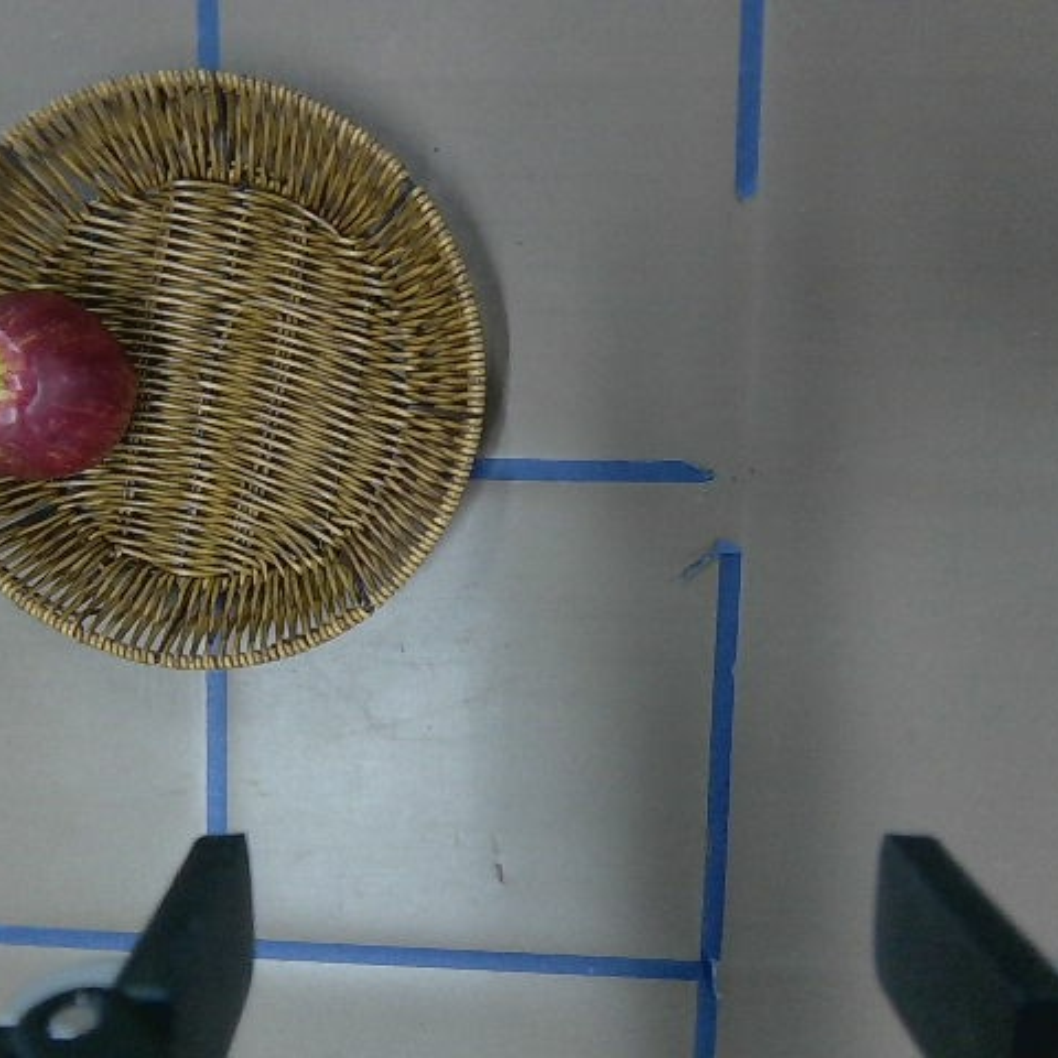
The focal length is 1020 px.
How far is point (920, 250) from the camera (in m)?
0.45
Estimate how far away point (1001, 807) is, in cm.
47.1
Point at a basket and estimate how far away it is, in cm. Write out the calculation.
Position in the image: (272, 270)
Edge pixels: (193, 71), (193, 668)
Size in pixels = 668 − 71 = 597 px
True size ≈ 25.3 cm
Depth = focal length × true size ÷ size in pixels = 1020 × 25.3 ÷ 597 = 43.2 cm
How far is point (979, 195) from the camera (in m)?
0.45
